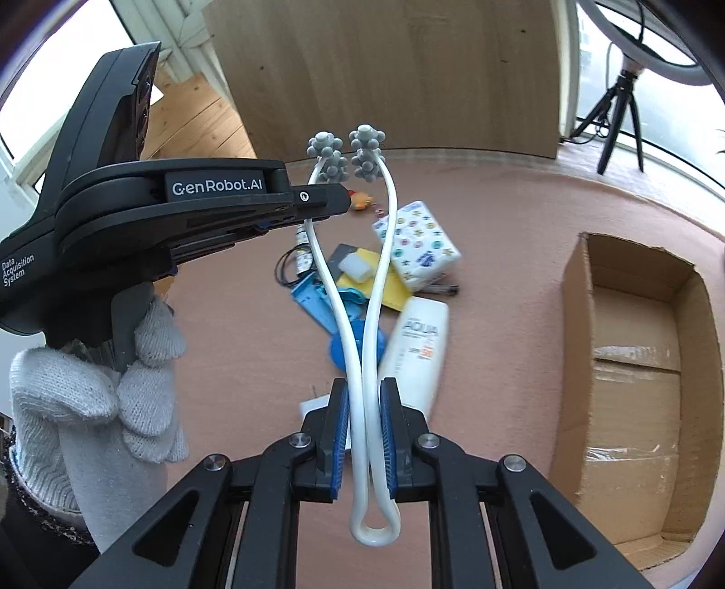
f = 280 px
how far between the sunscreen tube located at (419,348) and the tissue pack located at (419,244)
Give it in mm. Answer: Somewhere around 91 mm.
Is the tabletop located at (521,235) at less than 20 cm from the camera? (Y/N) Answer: N
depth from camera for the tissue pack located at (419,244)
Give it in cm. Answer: Depth: 24 cm.
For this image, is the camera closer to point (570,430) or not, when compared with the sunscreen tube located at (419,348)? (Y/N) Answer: Y
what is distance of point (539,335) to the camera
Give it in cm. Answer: It's roughly 21 cm from the lens.
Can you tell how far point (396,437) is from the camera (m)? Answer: It's about 0.08 m away.
